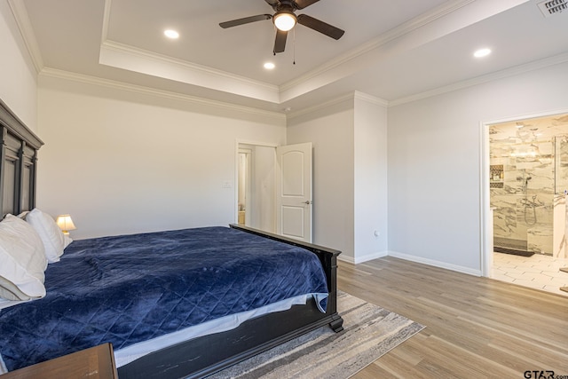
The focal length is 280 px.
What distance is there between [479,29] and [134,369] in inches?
144

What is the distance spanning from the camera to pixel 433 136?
4.11 metres

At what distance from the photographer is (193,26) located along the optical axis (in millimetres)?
2883

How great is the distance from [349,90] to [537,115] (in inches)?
88.4

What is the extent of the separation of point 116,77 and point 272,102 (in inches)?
89.1

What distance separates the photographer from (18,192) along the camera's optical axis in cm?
237

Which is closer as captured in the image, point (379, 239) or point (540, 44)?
point (540, 44)

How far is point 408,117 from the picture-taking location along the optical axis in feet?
14.5

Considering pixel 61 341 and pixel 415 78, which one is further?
pixel 415 78

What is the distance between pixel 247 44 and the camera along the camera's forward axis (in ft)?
10.7

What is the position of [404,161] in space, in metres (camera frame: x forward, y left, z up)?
(4.49, -1.95, 0.45)

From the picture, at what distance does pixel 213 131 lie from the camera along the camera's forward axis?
4633 millimetres

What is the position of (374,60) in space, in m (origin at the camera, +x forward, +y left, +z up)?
(3.22, -1.06, 1.50)

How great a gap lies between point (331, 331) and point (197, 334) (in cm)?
115

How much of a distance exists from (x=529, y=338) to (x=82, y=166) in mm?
4981

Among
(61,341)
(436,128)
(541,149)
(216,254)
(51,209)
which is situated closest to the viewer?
(61,341)

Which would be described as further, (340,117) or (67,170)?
(340,117)

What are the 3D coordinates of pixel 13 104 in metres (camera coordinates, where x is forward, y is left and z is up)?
(2.32, 2.27, 0.71)

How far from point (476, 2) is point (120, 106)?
4.22 m

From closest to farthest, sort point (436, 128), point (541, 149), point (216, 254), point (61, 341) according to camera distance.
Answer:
point (61, 341), point (216, 254), point (436, 128), point (541, 149)

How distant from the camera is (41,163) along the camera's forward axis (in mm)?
3361

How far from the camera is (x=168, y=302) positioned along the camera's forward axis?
61.1 inches

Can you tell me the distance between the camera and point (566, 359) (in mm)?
1908
